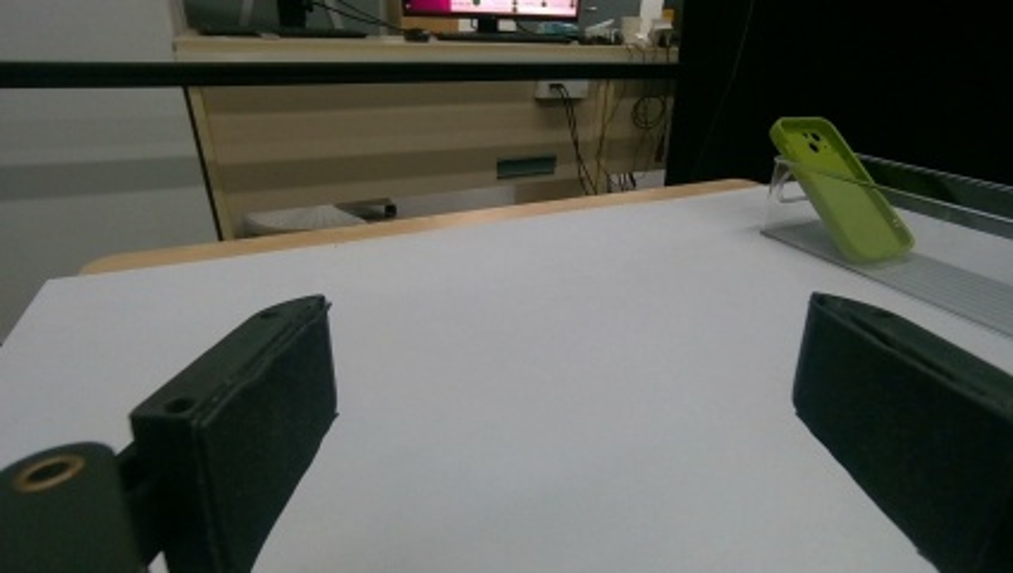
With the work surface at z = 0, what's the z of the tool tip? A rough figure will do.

4 inches

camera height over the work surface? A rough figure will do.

7 inches

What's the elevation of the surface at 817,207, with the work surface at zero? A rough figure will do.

2 inches

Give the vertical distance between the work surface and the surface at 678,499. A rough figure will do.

0 inches

